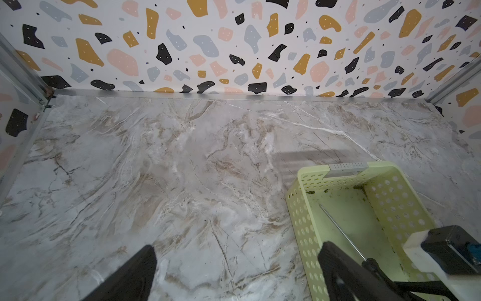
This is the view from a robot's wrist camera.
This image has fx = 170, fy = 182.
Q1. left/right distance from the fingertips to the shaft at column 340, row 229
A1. I'd say 20.0 centimetres right.

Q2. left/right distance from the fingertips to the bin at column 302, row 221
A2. I'd say 10.9 centimetres right.

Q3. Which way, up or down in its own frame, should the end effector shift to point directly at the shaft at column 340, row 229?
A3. Shift down.

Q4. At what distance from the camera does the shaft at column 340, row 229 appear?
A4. Maybe 32.1 centimetres.

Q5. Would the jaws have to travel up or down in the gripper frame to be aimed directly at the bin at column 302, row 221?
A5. You'd move down.

